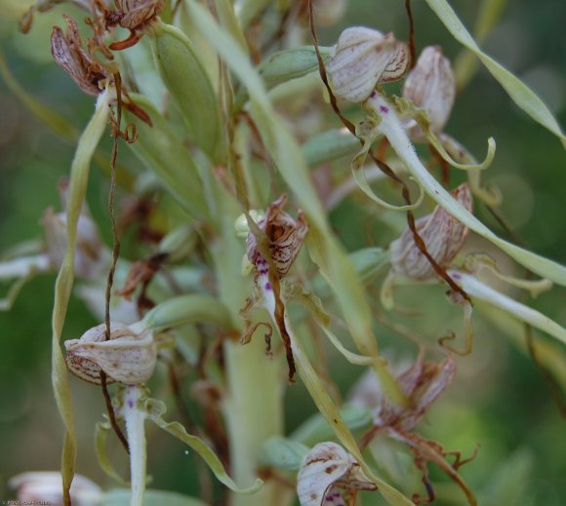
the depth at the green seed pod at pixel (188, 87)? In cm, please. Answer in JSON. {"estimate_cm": 17.2}
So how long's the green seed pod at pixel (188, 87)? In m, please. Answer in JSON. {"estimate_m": 0.017}
